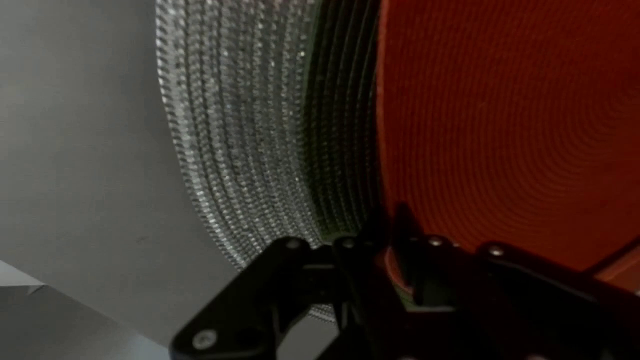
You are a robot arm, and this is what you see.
Operator: Who's closer to the camera, the spot at (217, 341) or the spot at (57, 196)?
Robot: the spot at (217, 341)
Operator: Length of the straight line joining the spot at (321, 159) and the spot at (314, 229)?
Robot: 1.3 inches
Operator: Can you tell if the spot at (557, 246) is more than 14 inches away from the camera? Return a boolean.
Robot: false
Operator: Estimate the camera's range to the spot at (314, 229).
Robot: 6.5 inches
